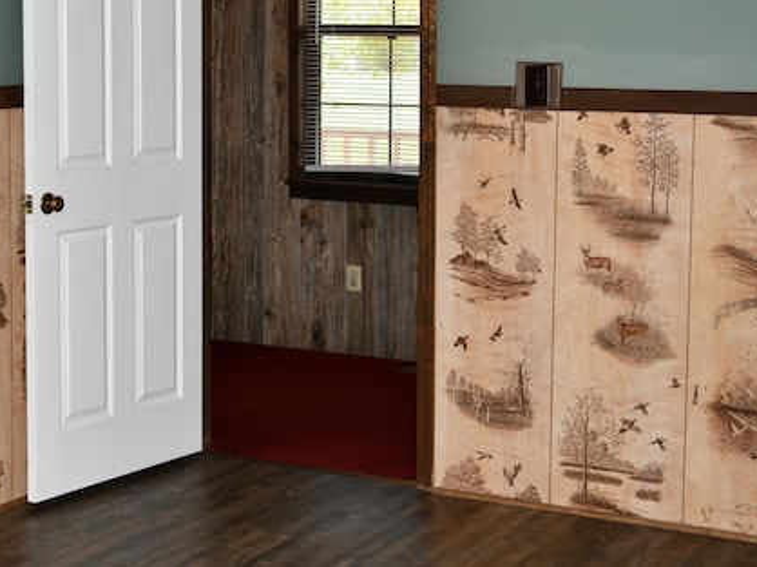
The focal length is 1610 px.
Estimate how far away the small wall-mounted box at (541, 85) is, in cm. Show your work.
Edge pixels: (514, 86), (561, 86)
Physical span ≈ 14.3 cm
Span in the image = 561 - 514 = 47 px
Depth = focal length · physical span / span in the image = 1610 · 14.3 / 47 = 489.9 cm
